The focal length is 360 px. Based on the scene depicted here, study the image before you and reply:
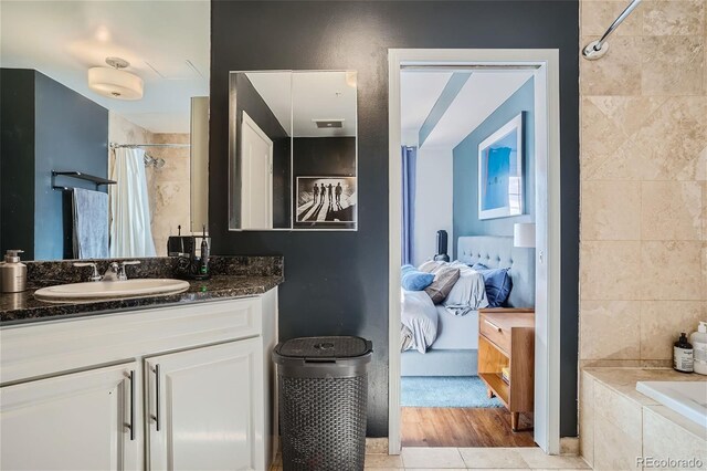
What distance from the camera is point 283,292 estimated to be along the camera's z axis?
1970mm

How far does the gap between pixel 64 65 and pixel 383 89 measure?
1564 mm

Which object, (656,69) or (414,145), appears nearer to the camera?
(656,69)

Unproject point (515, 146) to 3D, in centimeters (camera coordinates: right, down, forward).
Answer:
(138, -76, 311)

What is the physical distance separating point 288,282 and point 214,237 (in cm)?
47

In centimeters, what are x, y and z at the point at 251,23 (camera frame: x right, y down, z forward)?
(-54, -113, 194)

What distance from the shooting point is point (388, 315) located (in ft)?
6.38

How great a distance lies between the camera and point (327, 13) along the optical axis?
1941 millimetres

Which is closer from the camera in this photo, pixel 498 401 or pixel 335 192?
pixel 335 192

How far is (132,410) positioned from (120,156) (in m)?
1.23

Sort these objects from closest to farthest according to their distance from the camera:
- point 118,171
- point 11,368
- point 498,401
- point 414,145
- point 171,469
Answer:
point 11,368
point 171,469
point 118,171
point 498,401
point 414,145

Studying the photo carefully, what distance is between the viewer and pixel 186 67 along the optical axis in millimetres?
1937

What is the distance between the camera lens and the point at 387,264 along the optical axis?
76.9 inches

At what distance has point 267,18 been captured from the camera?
194 centimetres

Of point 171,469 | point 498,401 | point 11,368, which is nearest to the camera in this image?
point 11,368

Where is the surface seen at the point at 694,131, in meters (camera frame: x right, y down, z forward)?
(1.77, -0.54, 1.89)

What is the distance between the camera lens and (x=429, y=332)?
9.01 feet

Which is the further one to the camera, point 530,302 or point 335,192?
point 530,302

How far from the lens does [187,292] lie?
1396 mm

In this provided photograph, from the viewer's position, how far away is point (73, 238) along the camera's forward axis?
5.66 ft

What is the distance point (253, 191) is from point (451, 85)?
253 centimetres

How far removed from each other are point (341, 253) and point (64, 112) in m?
1.50

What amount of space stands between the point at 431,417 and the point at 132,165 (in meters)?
2.29
